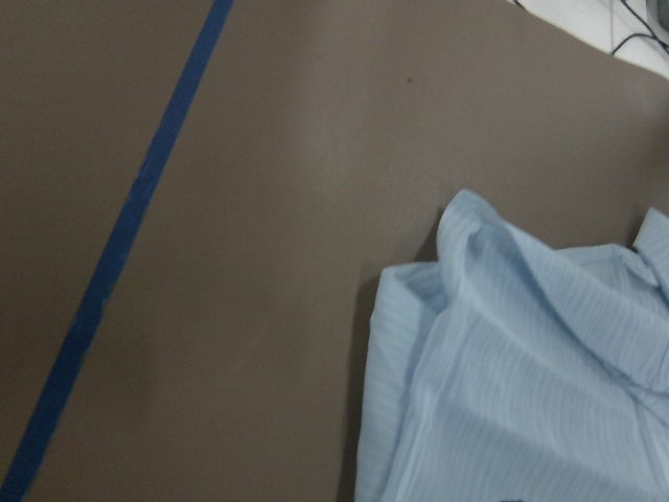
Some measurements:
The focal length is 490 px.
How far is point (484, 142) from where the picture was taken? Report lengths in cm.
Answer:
About 31.5 cm from the camera.
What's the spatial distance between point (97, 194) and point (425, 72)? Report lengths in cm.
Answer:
Estimated: 21.2 cm.
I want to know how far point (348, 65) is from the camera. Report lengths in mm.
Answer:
The camera is 295 mm from point (348, 65).
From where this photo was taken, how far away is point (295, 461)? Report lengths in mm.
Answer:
214 mm from the camera.
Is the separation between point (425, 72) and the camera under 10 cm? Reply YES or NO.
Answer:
NO.
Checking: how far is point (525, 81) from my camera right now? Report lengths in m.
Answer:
Estimated at 0.348 m.
